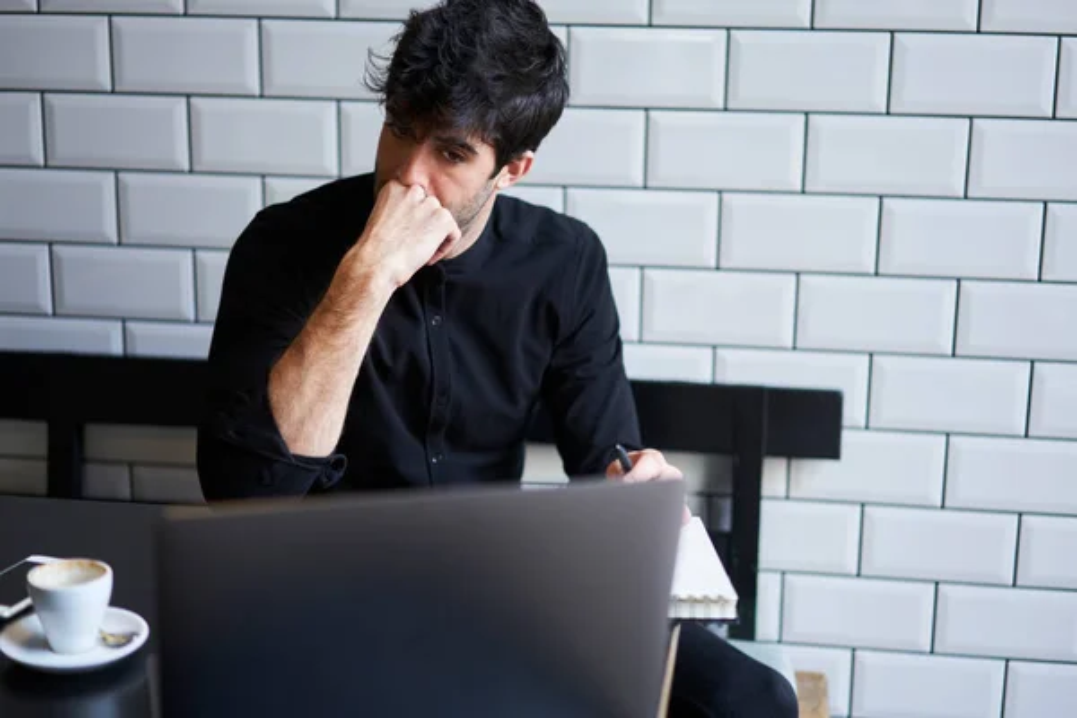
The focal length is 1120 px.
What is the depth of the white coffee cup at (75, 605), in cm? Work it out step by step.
Edges: (69, 558), (69, 654)
Physical size ~ 8.2 cm
Apparent size = 654 - 558 = 96 px
Distance from the camera = focal length * physical size / apparent size = 1120 * 8.2 / 96 = 95.7 cm
